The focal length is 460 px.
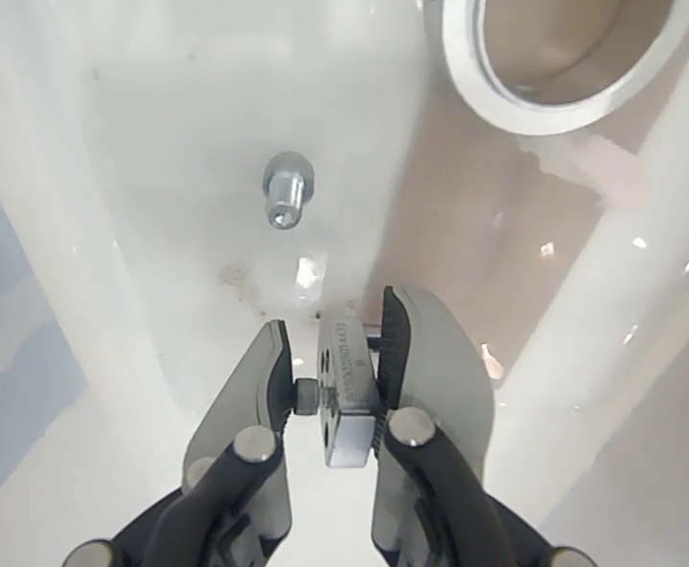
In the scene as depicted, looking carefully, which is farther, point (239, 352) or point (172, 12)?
point (239, 352)

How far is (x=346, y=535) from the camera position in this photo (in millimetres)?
264

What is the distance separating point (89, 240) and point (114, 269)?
11 mm

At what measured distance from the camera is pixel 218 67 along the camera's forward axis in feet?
0.324

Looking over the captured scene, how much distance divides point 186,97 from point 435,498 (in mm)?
94

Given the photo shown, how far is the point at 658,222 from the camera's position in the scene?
141 millimetres

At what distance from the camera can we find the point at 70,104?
0.098 metres

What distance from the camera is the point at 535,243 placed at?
5.52 inches

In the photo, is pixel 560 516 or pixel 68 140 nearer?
pixel 68 140

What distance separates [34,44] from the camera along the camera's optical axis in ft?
0.295

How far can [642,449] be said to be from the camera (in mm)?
197

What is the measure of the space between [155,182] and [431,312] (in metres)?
0.075

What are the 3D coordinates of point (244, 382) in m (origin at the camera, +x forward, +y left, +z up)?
(0.104, 0.021, -0.023)

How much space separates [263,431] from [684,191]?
0.133 meters

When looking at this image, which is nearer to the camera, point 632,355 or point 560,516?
point 632,355

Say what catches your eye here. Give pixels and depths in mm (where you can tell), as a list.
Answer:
- short bolt (289, 189): 115 mm
- clear plastic bin (151, 78)
- small metal block (344, 403): 108 mm
- metal ring (462, 28)

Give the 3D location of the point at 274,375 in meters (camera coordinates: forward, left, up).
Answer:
(0.107, 0.015, -0.022)

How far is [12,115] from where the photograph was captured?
0.097 meters
